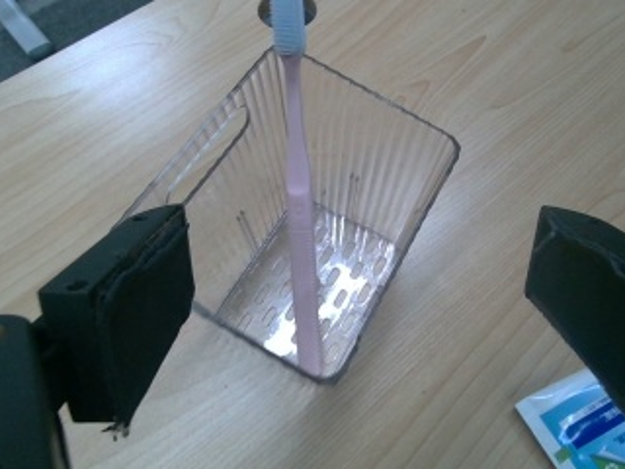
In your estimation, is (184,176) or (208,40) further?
(208,40)

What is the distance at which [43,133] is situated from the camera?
30.5cm

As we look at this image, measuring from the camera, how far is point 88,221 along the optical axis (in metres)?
0.276

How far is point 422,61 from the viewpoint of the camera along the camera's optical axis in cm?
32.4

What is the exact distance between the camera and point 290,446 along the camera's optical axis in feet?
0.719

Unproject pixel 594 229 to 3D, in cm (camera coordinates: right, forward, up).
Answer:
(5.4, 7.8, 0.1)

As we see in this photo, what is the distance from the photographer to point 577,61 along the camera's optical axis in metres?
0.321

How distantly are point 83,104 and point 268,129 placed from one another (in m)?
0.189

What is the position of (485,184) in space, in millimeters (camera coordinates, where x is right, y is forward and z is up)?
(116, 278, 33)

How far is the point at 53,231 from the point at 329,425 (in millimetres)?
206

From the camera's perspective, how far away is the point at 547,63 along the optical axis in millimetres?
321

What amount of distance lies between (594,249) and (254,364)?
19.6cm

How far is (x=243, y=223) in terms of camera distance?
22.6 centimetres

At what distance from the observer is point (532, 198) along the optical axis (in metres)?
0.273

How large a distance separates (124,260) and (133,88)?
0.290 meters

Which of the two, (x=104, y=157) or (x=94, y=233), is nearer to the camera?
(x=94, y=233)

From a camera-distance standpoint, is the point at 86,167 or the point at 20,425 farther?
the point at 86,167

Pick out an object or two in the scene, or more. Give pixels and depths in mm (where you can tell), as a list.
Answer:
- clear ribbed plastic holder [340,196]
- pink toothbrush [301,213]: 190 mm
